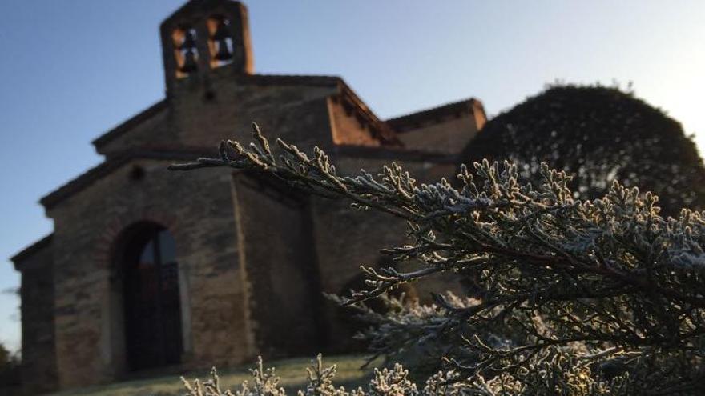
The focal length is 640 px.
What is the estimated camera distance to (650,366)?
258cm

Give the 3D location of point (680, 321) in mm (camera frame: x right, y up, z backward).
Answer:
(1168, -439, -2283)

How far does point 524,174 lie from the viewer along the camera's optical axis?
7961mm

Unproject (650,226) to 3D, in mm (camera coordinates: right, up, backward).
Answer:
(1015, -98, -2186)

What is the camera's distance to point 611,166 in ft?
25.9

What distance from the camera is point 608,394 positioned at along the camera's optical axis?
275cm

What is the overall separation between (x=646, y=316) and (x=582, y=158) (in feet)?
18.2

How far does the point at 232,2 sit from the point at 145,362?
26.8 ft

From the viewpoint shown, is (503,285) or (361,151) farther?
(361,151)

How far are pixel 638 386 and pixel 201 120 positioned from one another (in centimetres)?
1393

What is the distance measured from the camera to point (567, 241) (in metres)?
2.25

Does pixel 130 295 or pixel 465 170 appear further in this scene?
pixel 130 295

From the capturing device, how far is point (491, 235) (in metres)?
2.21

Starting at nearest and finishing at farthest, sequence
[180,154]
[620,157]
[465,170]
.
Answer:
1. [465,170]
2. [620,157]
3. [180,154]

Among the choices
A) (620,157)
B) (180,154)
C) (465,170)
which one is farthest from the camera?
(180,154)

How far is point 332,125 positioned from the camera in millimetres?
14227

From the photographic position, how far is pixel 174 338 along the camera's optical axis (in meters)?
11.1

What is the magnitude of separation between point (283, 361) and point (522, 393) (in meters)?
7.45

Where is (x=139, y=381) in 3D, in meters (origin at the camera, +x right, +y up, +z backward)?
(-2.99, -2.58, -9.02)

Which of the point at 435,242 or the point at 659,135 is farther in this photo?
the point at 659,135

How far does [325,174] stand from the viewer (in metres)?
2.14

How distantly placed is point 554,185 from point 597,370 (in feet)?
4.97

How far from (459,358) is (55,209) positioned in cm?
928
